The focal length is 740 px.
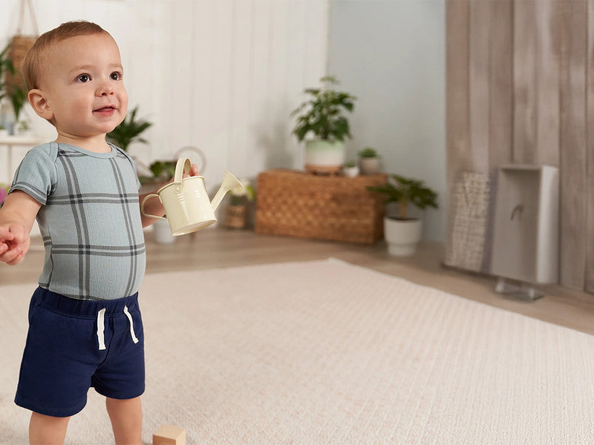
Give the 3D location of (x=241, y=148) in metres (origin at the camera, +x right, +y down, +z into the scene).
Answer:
(-0.32, -0.43, 4.31)

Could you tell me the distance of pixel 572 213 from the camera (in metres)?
2.43

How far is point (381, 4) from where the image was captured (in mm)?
3948

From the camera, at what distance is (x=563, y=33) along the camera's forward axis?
2.39 metres

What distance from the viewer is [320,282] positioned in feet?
8.72

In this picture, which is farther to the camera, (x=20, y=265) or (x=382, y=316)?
(x=20, y=265)

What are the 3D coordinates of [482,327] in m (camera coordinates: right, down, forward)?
(0.51, 0.29, 2.04)

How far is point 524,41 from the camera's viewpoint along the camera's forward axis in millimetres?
2527

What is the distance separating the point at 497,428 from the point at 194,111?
3.08 metres

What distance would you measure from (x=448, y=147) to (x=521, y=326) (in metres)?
1.02

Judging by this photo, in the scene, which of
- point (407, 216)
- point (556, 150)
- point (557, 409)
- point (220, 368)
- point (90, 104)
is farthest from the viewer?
point (407, 216)

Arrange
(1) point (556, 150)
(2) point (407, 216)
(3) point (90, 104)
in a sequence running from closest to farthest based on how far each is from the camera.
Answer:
(3) point (90, 104), (1) point (556, 150), (2) point (407, 216)

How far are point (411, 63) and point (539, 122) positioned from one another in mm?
1327

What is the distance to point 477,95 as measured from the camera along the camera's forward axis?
2.73 metres

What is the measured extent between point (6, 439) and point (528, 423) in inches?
36.9

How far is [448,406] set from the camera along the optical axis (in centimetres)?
146

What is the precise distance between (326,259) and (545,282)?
98 cm

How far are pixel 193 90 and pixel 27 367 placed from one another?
3174 mm

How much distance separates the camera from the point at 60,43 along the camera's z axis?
1019 mm

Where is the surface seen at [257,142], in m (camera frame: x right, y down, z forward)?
(-0.23, -0.47, 4.35)

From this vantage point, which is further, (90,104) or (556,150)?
(556,150)

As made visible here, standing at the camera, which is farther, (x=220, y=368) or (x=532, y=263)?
(x=532, y=263)

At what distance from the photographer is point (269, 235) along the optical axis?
12.8ft
